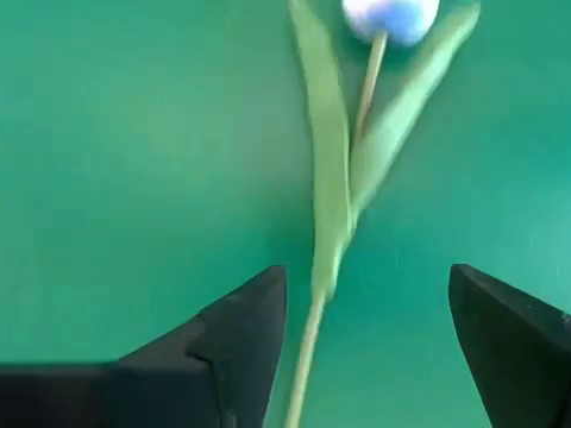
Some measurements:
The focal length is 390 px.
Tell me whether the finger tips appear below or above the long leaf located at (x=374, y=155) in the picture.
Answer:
Below
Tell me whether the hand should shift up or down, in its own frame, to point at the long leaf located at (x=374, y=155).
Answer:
Up
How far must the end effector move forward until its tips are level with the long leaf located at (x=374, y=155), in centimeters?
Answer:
4.6cm
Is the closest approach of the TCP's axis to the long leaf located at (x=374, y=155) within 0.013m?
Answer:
No
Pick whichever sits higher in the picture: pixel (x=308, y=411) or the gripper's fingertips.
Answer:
The gripper's fingertips
